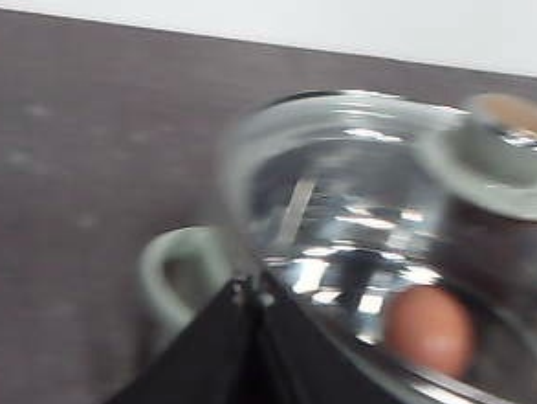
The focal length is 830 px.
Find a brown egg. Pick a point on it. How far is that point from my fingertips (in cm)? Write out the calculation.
Where the fingertips would meet: at (251, 300), depth ≈ 13.3 cm
Brown egg: at (427, 322), depth ≈ 38.8 cm
Ahead = object depth - fingertip depth = 38.8 - 13.3 = 25.5 cm
Right of the fingertips ≈ 8.2 cm
Down from the fingertips ≈ 6.2 cm
Total distance = sqrt(ahead^2 + right^2 + down^2) = sqrt(25.5^2 + 8.2^2 + 6.2^2) = 27.5 cm
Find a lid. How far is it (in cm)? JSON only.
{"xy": [367, 195], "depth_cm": 45.8}
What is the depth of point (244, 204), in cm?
36.2
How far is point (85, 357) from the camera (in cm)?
43.0
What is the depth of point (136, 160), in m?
0.613
